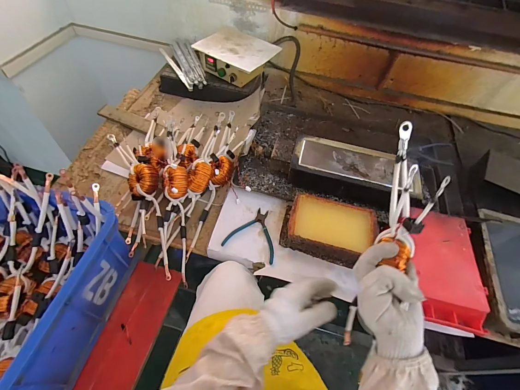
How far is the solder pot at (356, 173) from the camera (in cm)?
74.1
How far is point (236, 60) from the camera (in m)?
0.888
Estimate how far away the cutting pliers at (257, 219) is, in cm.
65.6
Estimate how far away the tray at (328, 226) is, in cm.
63.8
